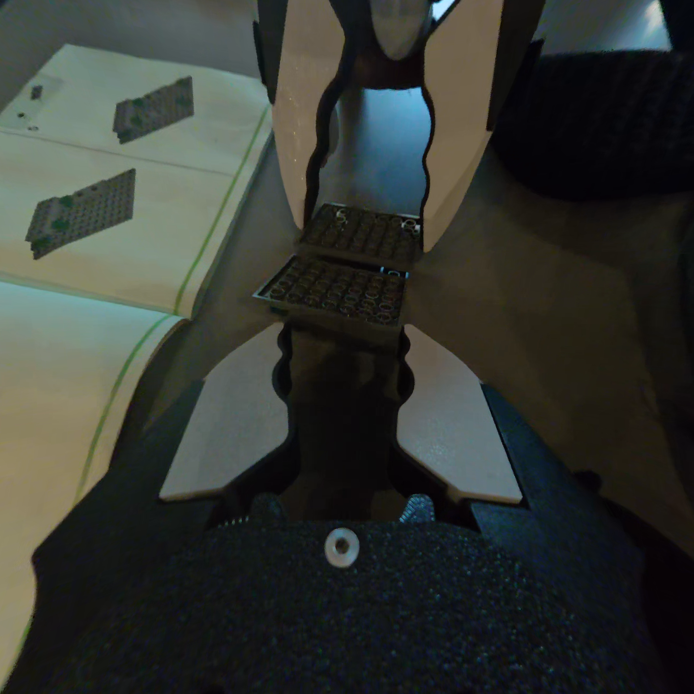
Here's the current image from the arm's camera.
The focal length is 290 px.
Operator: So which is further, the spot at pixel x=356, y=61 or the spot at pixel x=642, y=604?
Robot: The spot at pixel x=356, y=61.
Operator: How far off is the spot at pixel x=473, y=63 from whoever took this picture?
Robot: 11.1 cm.
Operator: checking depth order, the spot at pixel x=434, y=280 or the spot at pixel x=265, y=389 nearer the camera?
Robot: The spot at pixel x=265, y=389.
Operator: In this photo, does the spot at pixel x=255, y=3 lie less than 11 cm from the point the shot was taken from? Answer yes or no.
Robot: No.
